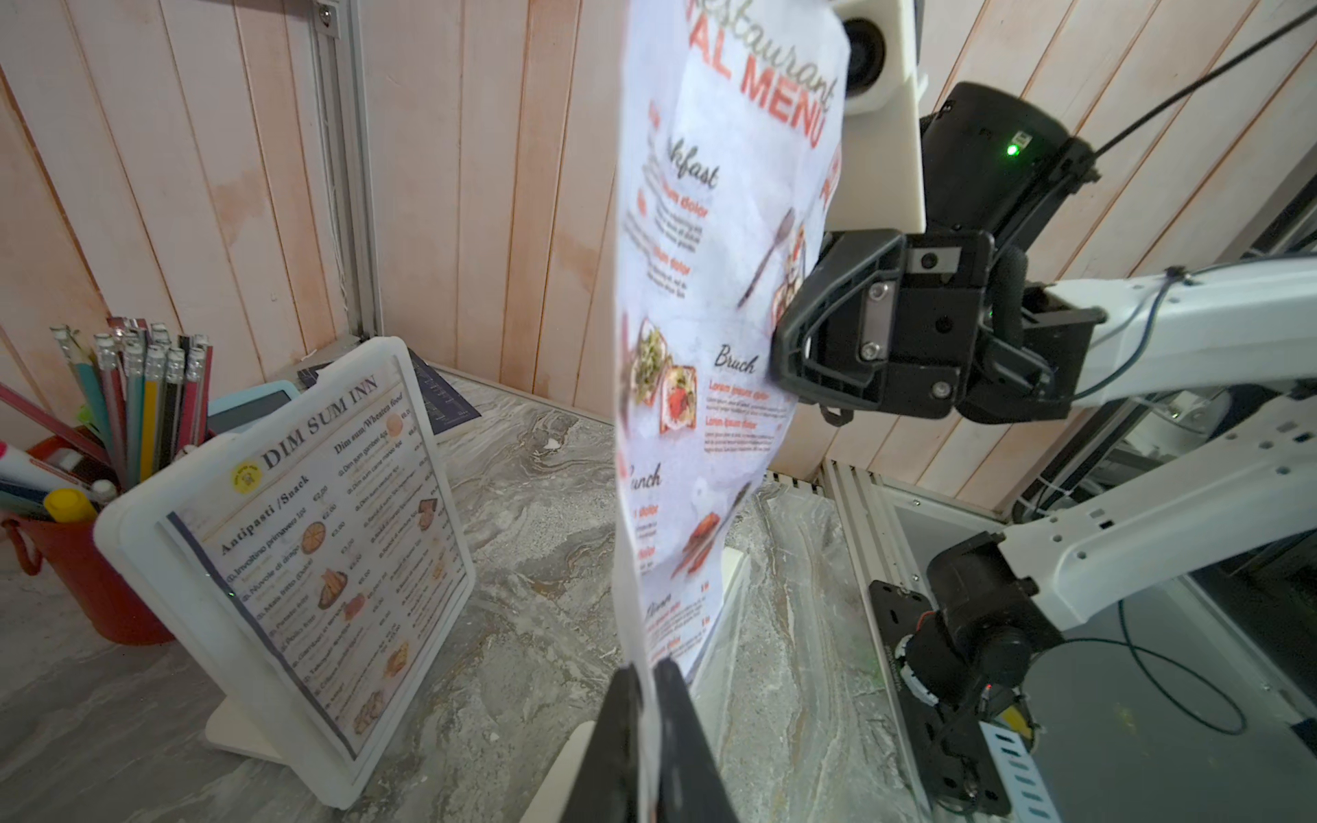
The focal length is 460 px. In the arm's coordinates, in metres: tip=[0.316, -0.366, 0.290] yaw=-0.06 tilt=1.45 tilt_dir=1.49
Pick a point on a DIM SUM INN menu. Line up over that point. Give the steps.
DIM SUM INN menu: pixel (322, 529)
Spot straight below the gripper: (647, 681)
Error right in the picture ≈ -0.149 m
Error up in the picture ≈ 0.120 m
Picture right, in the arm's axes = (cos(yaw), sin(yaw)) = (cos(-0.06), sin(-0.06)) = (0.998, -0.060)
Picture up, in the arm's axes = (-sin(yaw), cos(yaw)) = (0.060, 0.998)
Move = error right * picture right + error up * picture up = -0.149 * (0.998, -0.060) + 0.120 * (0.060, 0.998) = (-0.142, 0.129) m
New position = tip + move = (0.316, -0.366) + (-0.142, 0.129) = (0.174, -0.237) m
Distance to move = sqrt((-0.142)^2 + 0.129^2) = 0.192 m
Lined up to begin with (within 0.02 m)? 0.192 >= 0.02, so no
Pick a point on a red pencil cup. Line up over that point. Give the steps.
Red pencil cup: pixel (121, 618)
Spot straight below the gripper: (647, 681)
Error right in the picture ≈ -0.297 m
Error up in the picture ≈ 0.127 m
Picture right, in the arm's axes = (cos(yaw), sin(yaw)) = (cos(-0.06), sin(-0.06)) = (0.998, -0.060)
Picture up, in the arm's axes = (-sin(yaw), cos(yaw)) = (0.060, 0.998)
Move = error right * picture right + error up * picture up = -0.297 * (0.998, -0.060) + 0.127 * (0.060, 0.998) = (-0.289, 0.145) m
New position = tip + move = (0.316, -0.366) + (-0.289, 0.145) = (0.027, -0.221) m
Distance to move = sqrt((-0.289)^2 + 0.145^2) = 0.323 m
Lined up to begin with (within 0.02 m)? 0.323 >= 0.02, so no
